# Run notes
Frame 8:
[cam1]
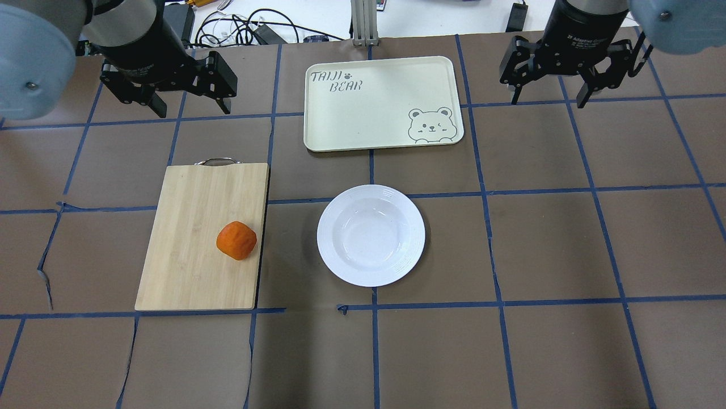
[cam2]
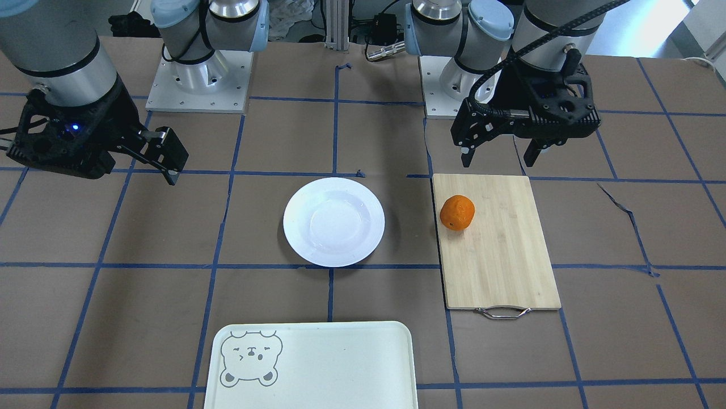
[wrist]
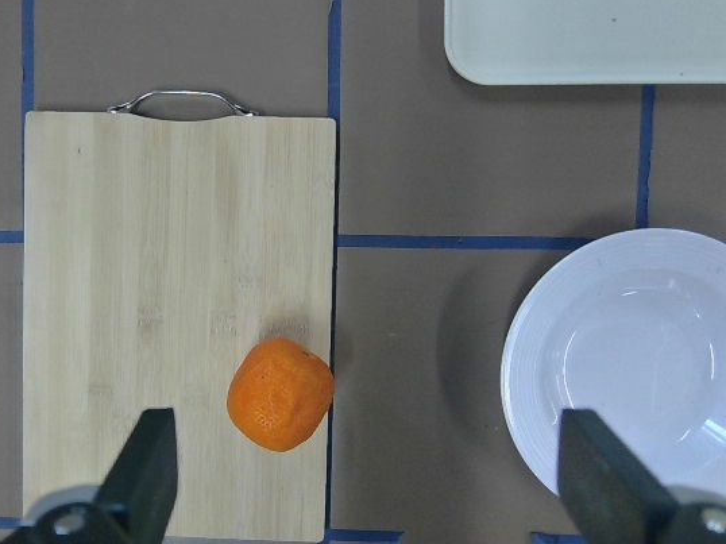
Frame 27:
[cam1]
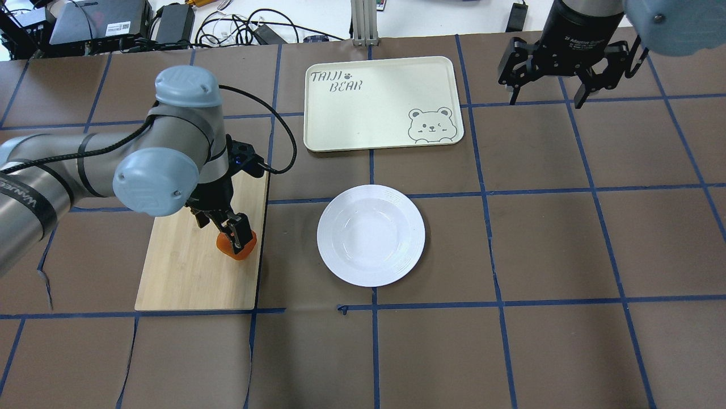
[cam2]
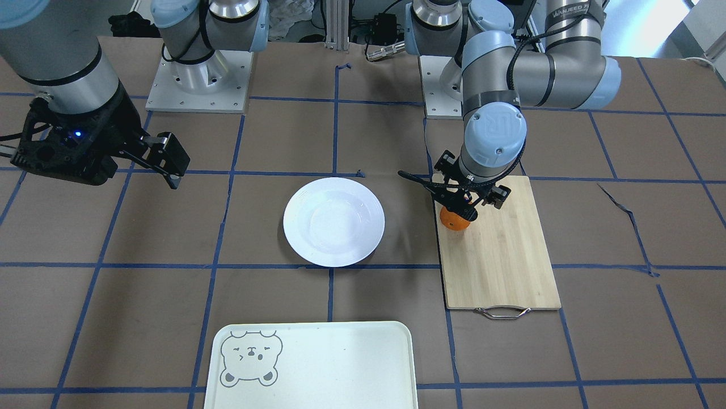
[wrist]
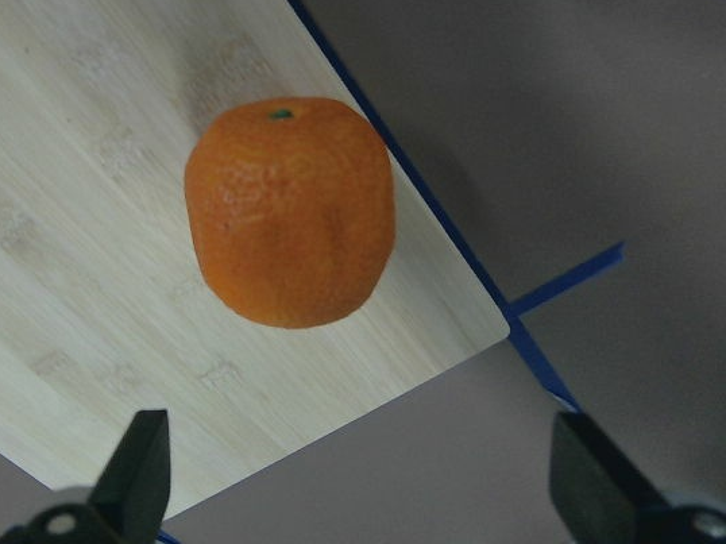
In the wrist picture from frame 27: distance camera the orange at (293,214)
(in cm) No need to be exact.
~19 cm
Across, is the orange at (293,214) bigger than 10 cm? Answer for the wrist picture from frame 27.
no
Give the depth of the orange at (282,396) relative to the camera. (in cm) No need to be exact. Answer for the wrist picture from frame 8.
~43 cm
